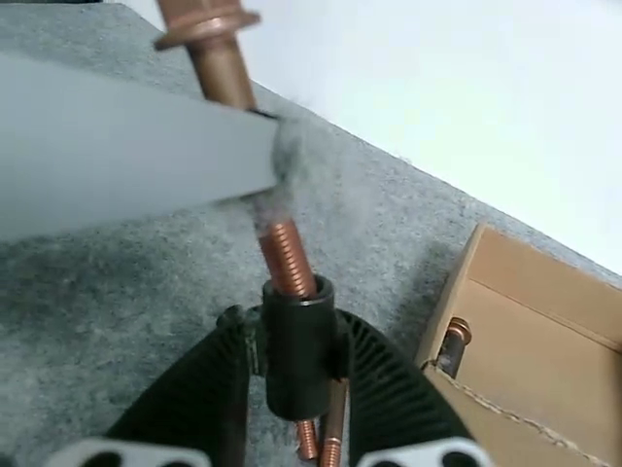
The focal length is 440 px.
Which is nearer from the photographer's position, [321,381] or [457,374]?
[321,381]

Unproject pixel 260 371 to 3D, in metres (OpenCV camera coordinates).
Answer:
(-0.015, 0.034, 0.108)

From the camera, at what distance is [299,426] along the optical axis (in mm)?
209

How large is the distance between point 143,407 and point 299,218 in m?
0.277

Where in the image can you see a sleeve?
[294,363]

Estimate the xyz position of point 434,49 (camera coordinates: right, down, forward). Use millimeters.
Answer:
(109, -180, 429)

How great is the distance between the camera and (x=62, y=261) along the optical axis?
25.6cm

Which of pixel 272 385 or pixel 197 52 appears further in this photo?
pixel 272 385

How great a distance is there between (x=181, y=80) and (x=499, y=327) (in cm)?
43.0

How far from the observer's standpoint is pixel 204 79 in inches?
3.51

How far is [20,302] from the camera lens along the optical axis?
228mm

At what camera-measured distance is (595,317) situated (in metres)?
0.317

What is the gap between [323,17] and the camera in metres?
0.479

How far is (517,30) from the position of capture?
0.385m

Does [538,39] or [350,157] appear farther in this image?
[350,157]

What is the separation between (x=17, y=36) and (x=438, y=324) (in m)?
0.563

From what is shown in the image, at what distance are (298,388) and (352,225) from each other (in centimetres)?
26.2

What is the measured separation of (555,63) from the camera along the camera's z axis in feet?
1.245
